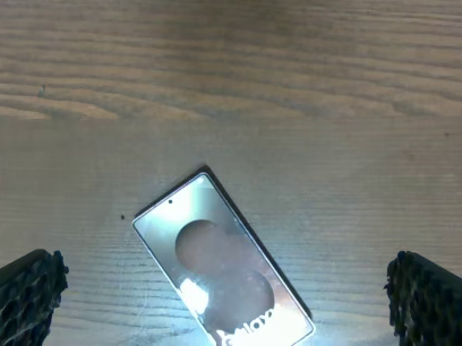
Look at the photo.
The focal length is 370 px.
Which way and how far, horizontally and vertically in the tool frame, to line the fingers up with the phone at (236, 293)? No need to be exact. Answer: Go 1 cm right and 17 cm down.
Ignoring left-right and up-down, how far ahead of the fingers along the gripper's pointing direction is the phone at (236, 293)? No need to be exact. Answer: Looks like 15 cm.
